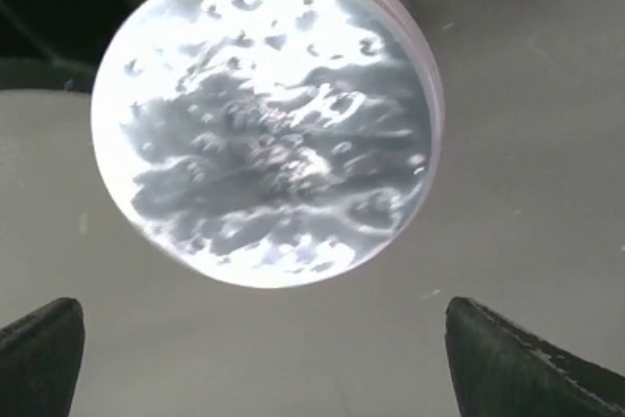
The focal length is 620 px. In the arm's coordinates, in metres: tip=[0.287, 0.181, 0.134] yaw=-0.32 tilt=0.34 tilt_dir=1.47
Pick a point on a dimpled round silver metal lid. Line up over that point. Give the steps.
Dimpled round silver metal lid: at (266, 98)
Going straight down, the gripper lands at: (269, 270)
Error right in the image ≈ -0.001 m
Error up in the image ≈ 0.047 m
Image right, in the arm's axes = (cos(yaw), sin(yaw)) = (cos(-0.32), sin(-0.32)) = (0.949, -0.315)
Image up, in the arm's axes = (-sin(yaw), cos(yaw)) = (0.315, 0.949)
Move = error right × image right + error up × image up = -0.001 × (0.949, -0.315) + 0.047 × (0.315, 0.949) = (0.014, 0.045) m
Goal = tip + move = (0.287, 0.181) + (0.014, 0.045) = (0.301, 0.226) m
Distance to move = √(0.014² + 0.045²) = 0.047 m
Already lined up (within 0.02 m)? 0.047 ≥ 0.02, so no
